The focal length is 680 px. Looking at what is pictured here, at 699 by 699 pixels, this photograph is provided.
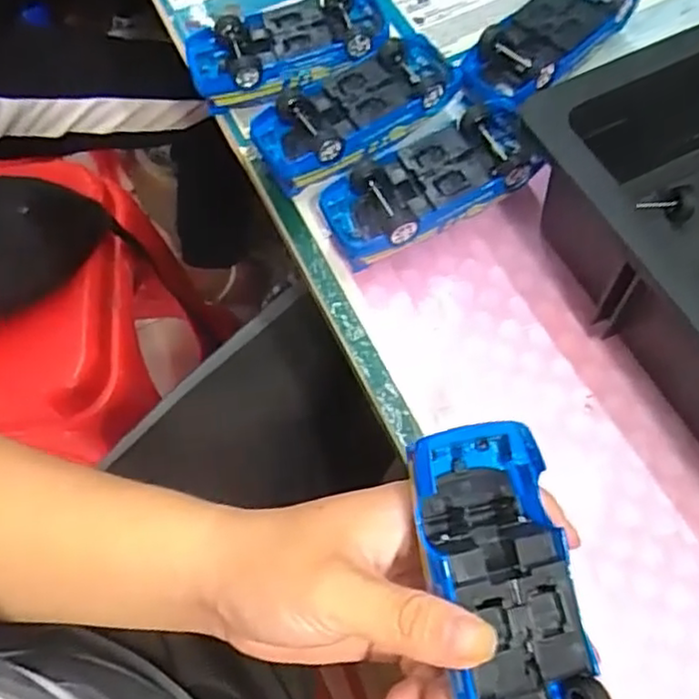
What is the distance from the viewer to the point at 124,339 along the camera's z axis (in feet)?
2.26

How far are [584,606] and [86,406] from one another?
47.1 cm

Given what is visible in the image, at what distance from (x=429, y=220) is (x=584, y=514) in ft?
0.59

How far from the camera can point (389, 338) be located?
1.284 ft

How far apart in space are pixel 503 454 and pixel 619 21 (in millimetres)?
344

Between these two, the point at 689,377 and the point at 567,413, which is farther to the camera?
the point at 567,413

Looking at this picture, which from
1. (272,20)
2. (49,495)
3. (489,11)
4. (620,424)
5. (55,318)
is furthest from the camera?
(55,318)

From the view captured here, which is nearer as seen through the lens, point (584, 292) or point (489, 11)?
point (584, 292)

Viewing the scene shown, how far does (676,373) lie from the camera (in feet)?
1.13

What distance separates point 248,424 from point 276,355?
2.39 inches

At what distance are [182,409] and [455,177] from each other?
0.839 feet

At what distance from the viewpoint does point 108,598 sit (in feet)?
0.98

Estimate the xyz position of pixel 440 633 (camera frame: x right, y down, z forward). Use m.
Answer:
(0.031, 0.095, 0.228)

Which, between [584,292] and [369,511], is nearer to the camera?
[369,511]

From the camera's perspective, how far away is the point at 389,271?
16.01 inches

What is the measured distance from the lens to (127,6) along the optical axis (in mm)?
1226

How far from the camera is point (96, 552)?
0.29m

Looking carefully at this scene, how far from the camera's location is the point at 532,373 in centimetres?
37.9

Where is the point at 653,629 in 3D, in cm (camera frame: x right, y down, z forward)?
(14.3, 13.2, 32.1)

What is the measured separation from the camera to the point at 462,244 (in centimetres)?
41.7

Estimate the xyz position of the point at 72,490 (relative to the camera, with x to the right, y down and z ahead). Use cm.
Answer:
(-12.7, 6.4, 31.1)

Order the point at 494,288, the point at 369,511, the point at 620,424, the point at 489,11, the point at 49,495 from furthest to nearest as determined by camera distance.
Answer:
the point at 489,11, the point at 494,288, the point at 620,424, the point at 49,495, the point at 369,511

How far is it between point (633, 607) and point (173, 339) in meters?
1.01
